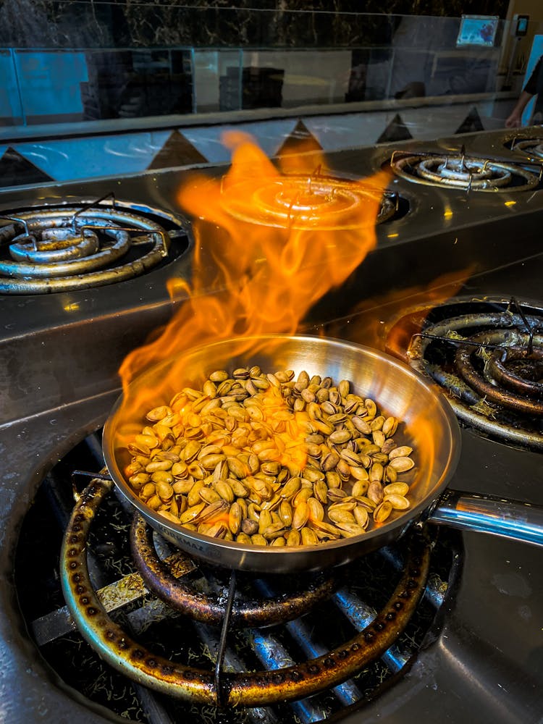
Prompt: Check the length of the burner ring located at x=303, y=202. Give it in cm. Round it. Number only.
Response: 21

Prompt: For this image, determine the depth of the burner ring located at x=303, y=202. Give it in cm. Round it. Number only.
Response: 90

